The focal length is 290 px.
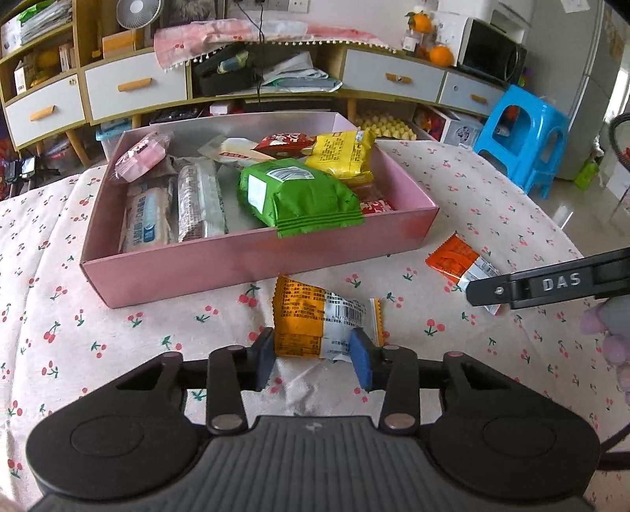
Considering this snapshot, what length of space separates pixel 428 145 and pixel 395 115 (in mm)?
1120

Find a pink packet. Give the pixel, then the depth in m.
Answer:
(140, 156), 0.185 m

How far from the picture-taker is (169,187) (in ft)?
0.700

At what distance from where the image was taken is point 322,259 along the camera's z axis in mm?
199

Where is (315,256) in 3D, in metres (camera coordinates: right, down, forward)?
(0.002, -0.007, 0.195)

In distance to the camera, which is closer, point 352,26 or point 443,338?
point 443,338

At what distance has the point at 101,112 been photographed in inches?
27.29

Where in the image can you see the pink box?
(252, 264)

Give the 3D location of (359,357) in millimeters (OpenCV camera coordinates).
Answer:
(19, 36, 113)

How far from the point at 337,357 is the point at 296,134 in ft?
0.673

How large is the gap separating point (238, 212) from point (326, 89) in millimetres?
873

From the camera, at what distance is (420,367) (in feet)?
0.299

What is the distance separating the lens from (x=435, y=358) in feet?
0.554

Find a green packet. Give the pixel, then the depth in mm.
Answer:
(299, 197), 168 mm

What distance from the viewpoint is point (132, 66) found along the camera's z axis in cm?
62.4

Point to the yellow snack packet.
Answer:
(315, 319)

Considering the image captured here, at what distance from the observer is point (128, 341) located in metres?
0.147

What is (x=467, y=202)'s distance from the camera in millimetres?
305

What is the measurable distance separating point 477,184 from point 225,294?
339 millimetres

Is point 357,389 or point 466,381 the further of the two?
point 357,389

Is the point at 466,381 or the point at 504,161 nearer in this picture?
the point at 466,381
